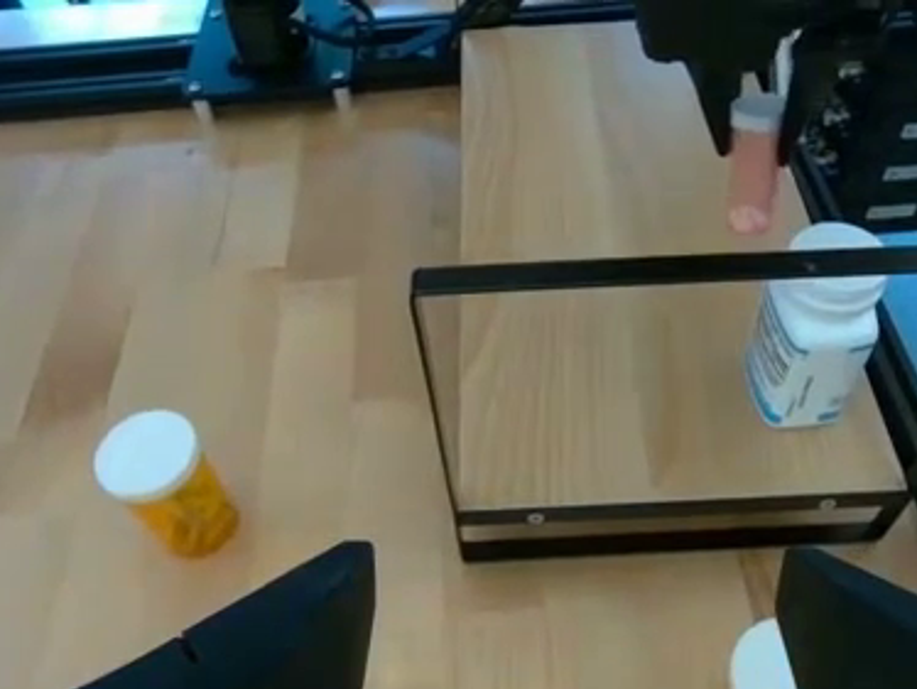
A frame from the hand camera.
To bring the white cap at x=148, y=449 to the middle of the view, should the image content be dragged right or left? Right
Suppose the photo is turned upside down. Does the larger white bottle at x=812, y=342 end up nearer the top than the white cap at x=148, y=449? No
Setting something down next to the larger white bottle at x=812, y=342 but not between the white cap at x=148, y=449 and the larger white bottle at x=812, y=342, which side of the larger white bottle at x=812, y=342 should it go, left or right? Right
